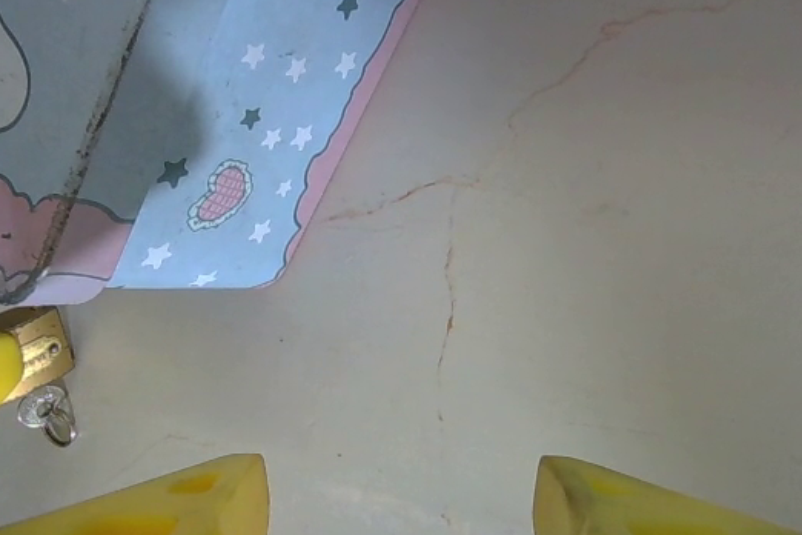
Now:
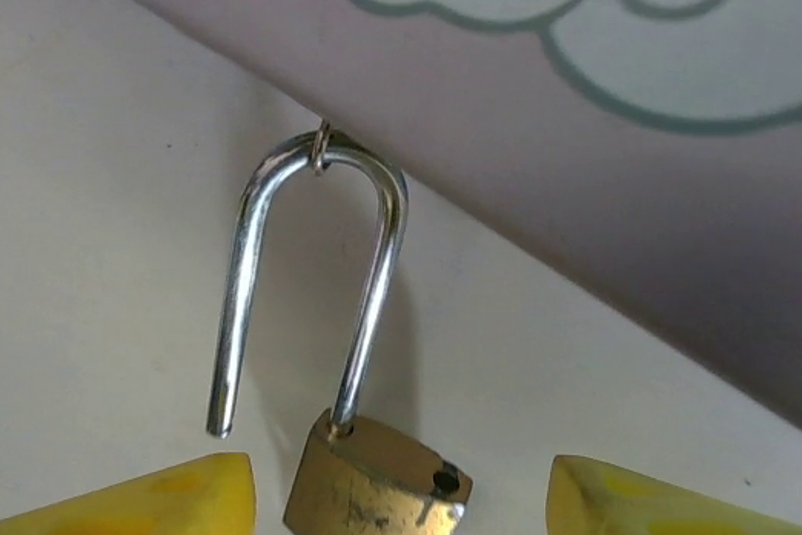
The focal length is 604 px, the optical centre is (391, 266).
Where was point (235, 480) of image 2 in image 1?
on the gripper
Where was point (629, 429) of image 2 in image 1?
[228, 322]
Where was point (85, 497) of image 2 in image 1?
on the gripper
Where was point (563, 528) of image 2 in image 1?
on the gripper
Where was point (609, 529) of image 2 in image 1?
on the gripper
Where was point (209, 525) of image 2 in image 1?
on the gripper
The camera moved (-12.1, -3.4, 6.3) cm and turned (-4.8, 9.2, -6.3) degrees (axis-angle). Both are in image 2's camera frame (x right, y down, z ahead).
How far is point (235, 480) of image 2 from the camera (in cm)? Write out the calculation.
Same point in image 1: it moves with the camera, so can't triangulate
Depth by eye ~ 8.5 cm
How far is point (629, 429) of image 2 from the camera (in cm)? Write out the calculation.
Same point in image 1: (228, 322)
Lens distortion: small
With the camera's turn undone = (228, 322) rotated by (4.8, -9.2, 6.3) degrees = (116, 248)
Parallax in x = 116 - 629 = -513 px
Pixels from centre = 116 - 391 = -275 px
Depth = (focal length * move right - pixels from centre * move ahead) / parallax = (604 * (-12.1) - (-275) * 6.3) / (-513) = (-7308.4 - (-1732.5)) / (-513) = -5575.9 / (-513) = 10.9 cm
